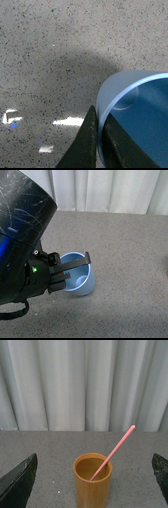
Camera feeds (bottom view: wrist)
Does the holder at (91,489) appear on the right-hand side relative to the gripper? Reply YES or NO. YES
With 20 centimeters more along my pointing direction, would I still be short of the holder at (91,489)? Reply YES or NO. NO
